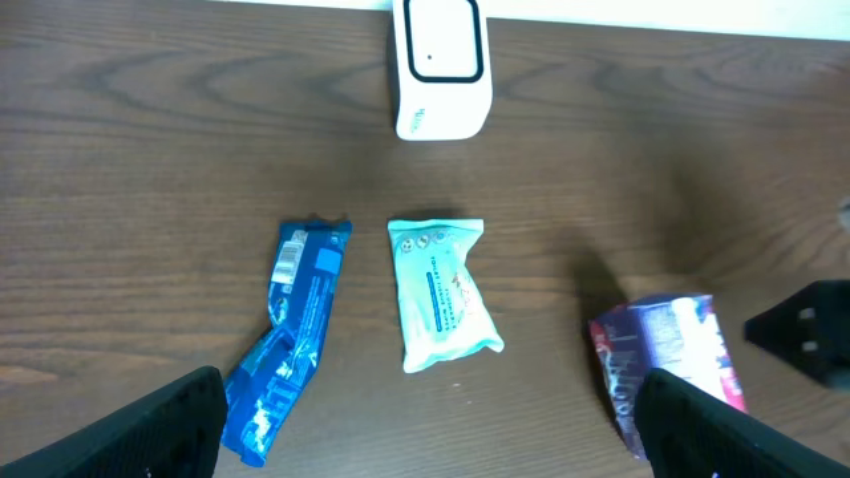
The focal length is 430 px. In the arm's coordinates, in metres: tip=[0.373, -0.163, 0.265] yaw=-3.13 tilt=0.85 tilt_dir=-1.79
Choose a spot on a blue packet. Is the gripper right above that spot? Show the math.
Blue packet: pixel (272, 373)
Where the gripper would land: (338, 401)
Offset right in the picture ≈ -0.050 m
Offset up in the picture ≈ 0.018 m
Picture right, in the arm's axes = (cos(yaw), sin(yaw)) = (cos(-3.13), sin(-3.13)) = (-1.000, -0.012)
Picture up, in the arm's axes = (-sin(yaw), cos(yaw)) = (0.012, -1.000)
Move = offset right × picture right + offset up × picture up = -0.050 × (-1.000, -0.012) + 0.018 × (0.012, -1.000) = (0.050, -0.017) m
Target = tip + move = (0.373, -0.163) + (0.050, -0.017) = (0.423, -0.180) m
Length of the move = √(0.050² + (-0.017)²) = 0.053 m
Lined up (within 0.02 m)? 0.053 ≥ 0.02, so no
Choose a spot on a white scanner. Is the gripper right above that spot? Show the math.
White scanner: pixel (438, 55)
Where the gripper would land: (338, 401)
Offset right in the picture ≈ 0.058 m
Offset up in the picture ≈ 0.291 m
Picture right, in the arm's axes = (cos(yaw), sin(yaw)) = (cos(-3.13), sin(-3.13)) = (-1.000, -0.012)
Picture up, in the arm's axes = (-sin(yaw), cos(yaw)) = (0.012, -1.000)
Move = offset right × picture right + offset up × picture up = 0.058 × (-1.000, -0.012) + 0.291 × (0.012, -1.000) = (-0.055, -0.292) m
Target = tip + move = (0.373, -0.163) + (-0.055, -0.292) = (0.318, -0.455) m
Length of the move = √((-0.055)² + (-0.292)²) = 0.297 m
Lined up (within 0.02 m)? 0.297 ≥ 0.02, so no
